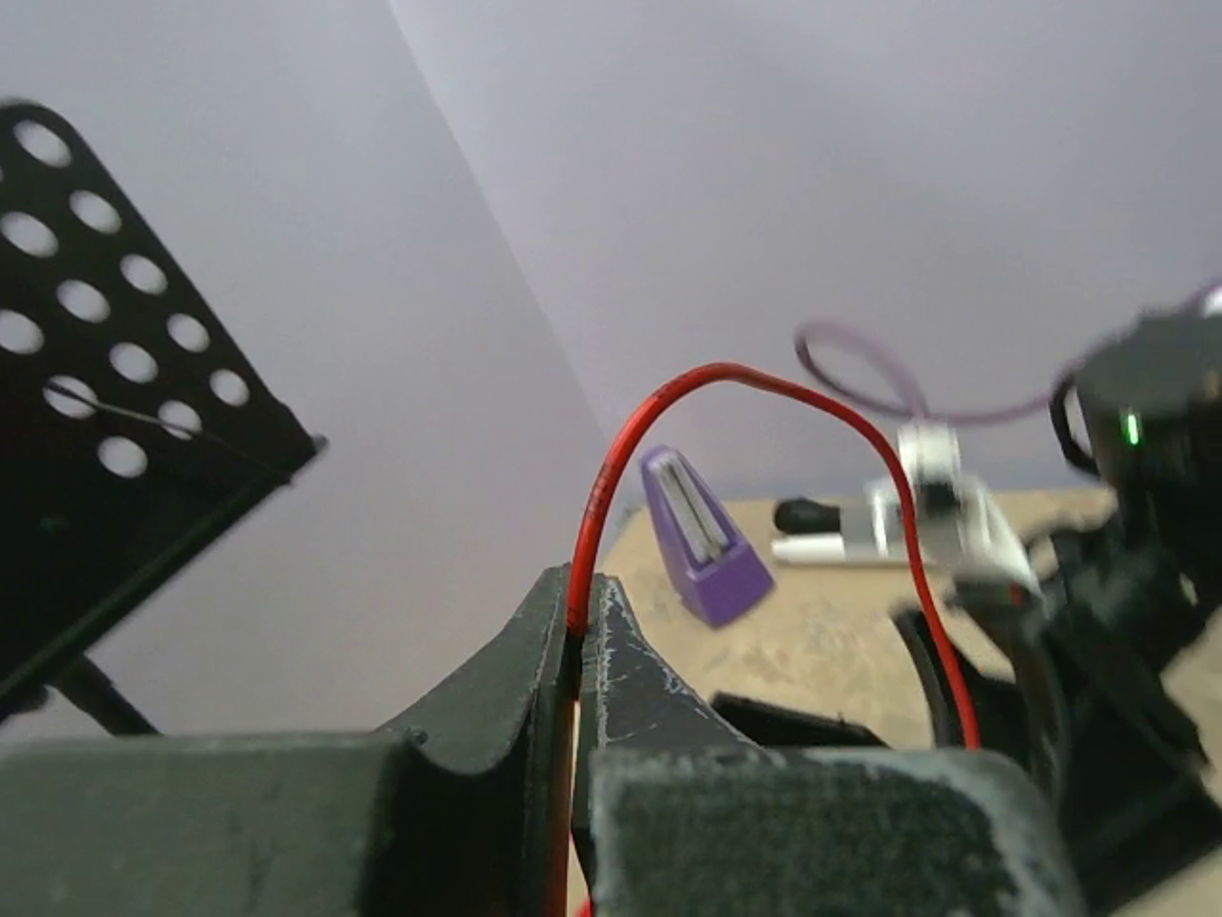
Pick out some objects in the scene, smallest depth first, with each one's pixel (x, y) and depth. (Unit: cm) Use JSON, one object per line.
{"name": "black perforated metal stand", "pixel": [134, 430], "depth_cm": 44.9}
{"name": "purple plastic block", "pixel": [718, 591], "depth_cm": 83.4}

